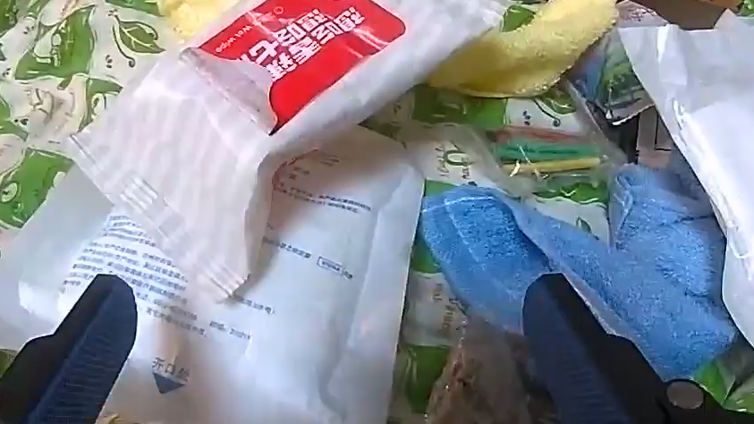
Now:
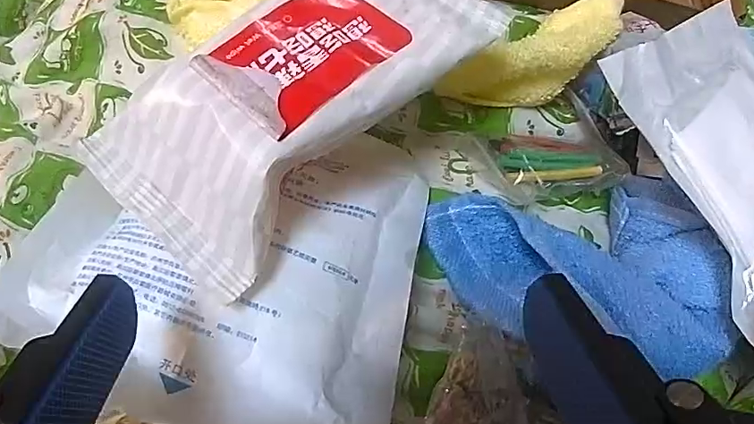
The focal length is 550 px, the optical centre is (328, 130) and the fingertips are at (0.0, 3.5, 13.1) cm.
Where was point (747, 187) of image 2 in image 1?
[750, 175]
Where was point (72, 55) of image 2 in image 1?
[63, 49]
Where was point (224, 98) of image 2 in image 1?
[215, 92]
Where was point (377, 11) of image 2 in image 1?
[369, 1]
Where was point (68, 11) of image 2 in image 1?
[58, 5]
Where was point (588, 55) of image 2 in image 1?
[585, 44]
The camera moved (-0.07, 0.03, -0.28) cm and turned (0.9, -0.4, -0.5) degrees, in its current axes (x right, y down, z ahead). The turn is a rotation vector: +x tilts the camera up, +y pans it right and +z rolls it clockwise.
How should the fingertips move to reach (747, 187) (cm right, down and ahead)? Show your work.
Same point in image 1: (750, 175)
Lens distortion: too large to triangulate
Estimated depth ≈ 16.0 cm
Right of the camera ≈ 15.6 cm
Down from the camera ≈ 2.1 cm
From the fingertips = (right, down, depth) − fingertips = (15.6, 2.1, 16.0) − (0.0, 3.5, 13.1) = (15.6, -1.4, 2.9) cm
If I closed now, would that point be between the fingertips? no
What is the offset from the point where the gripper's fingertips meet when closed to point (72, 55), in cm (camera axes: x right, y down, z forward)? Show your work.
Same point in image 1: (63, 49)
Lens distortion: too large to triangulate
Estimated depth ≈ 21.6 cm
Right of the camera ≈ -11.0 cm
Down from the camera ≈ -3.3 cm
From the fingertips = (right, down, depth) − fingertips = (-11.0, -3.3, 21.6) − (0.0, 3.5, 13.1) = (-11.0, -6.8, 8.5) cm
If I closed now, would that point be between the fingertips? no
